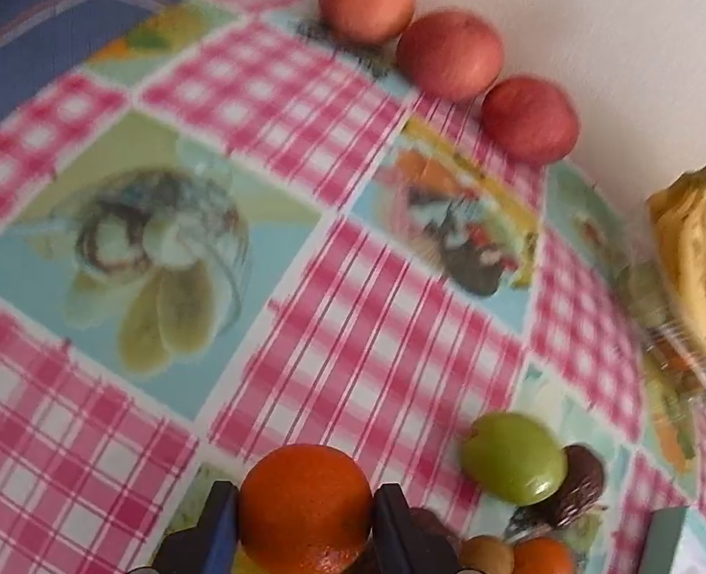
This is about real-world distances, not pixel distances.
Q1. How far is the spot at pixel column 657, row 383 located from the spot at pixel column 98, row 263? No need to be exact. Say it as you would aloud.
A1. Thirty-eight centimetres

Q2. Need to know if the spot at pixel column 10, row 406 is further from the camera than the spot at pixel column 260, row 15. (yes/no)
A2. No

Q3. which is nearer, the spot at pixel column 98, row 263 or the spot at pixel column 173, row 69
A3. The spot at pixel column 98, row 263

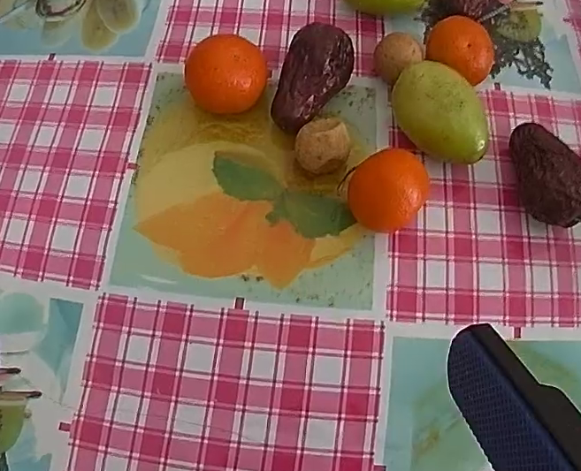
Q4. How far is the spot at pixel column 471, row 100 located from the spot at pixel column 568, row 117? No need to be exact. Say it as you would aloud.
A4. Eight centimetres

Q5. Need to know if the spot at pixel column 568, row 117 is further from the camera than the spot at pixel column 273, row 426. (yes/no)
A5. Yes

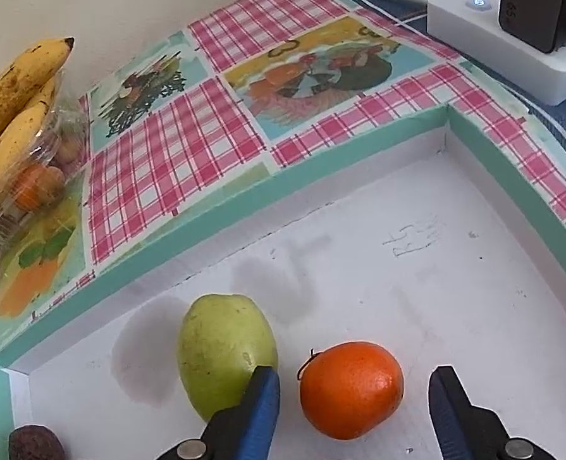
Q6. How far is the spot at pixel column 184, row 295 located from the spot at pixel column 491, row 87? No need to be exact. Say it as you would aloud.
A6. Twenty centimetres

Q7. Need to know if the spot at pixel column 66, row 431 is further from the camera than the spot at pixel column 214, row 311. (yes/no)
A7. Yes

